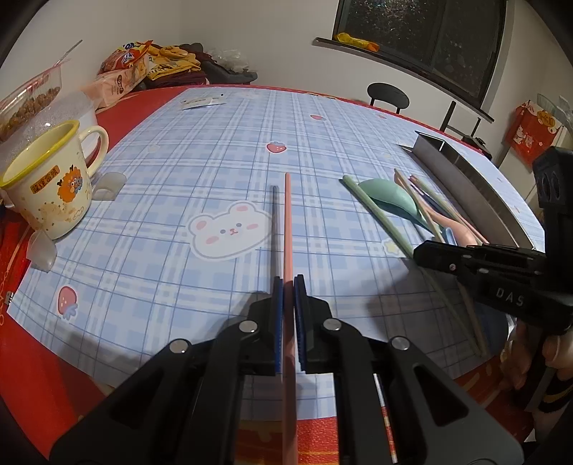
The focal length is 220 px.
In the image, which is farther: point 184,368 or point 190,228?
point 190,228

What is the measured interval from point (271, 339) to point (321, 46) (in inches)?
53.41

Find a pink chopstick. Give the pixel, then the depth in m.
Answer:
[287, 222], 0.162 m

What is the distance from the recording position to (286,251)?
5.60 inches

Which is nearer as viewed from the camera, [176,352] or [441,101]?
[176,352]

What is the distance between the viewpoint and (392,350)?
61mm

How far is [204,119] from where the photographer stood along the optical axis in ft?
1.00

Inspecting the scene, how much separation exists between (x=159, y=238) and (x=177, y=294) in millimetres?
52

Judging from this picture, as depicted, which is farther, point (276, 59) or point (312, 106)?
point (276, 59)

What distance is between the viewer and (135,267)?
0.13 meters

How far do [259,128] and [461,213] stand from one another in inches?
12.55

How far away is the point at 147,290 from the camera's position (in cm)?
12.3

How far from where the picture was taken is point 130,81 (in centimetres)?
42.1

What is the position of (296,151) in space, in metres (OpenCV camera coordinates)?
(0.013, -0.098, 0.263)

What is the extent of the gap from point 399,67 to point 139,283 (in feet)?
5.04

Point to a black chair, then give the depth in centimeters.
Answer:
(389, 97), 95.0 centimeters

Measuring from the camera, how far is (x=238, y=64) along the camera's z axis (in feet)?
2.58

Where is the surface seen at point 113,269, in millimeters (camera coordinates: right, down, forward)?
(-129, 29, 125)

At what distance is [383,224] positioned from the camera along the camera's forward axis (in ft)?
0.65
